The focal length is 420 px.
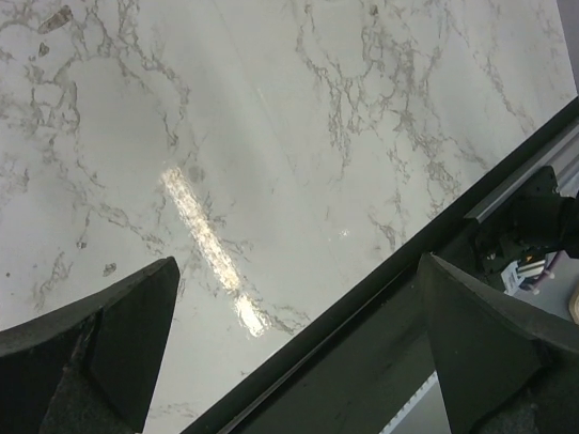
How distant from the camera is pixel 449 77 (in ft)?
1.538

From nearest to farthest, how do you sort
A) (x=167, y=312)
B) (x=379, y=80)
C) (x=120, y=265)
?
(x=167, y=312)
(x=120, y=265)
(x=379, y=80)

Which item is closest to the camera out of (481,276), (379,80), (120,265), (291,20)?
(120,265)

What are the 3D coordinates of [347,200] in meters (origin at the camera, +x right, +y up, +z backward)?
(0.056, 0.016, -0.401)

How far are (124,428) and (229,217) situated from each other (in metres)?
0.239

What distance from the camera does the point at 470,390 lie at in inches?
4.00

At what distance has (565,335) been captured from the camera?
7.6cm

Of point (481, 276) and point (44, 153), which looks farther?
point (481, 276)

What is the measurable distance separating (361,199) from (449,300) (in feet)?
0.978

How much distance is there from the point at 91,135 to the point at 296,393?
10.69 inches

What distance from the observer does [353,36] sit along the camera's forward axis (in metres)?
0.396

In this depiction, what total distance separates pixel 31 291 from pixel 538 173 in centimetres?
59.4

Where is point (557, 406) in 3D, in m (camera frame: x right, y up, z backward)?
(0.044, -0.031, -0.067)

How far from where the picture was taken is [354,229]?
407 millimetres

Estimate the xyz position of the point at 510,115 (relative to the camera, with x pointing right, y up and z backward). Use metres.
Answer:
(0.288, 0.132, -0.533)

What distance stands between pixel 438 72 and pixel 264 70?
22.1 cm

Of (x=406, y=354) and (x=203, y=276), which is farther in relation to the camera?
(x=406, y=354)

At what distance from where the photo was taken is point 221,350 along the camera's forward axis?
0.341 m

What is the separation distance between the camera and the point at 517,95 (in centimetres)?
54.0

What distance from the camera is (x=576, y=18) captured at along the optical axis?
618mm

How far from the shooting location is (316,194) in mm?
382

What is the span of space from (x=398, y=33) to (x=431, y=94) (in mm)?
75

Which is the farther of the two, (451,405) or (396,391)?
(396,391)
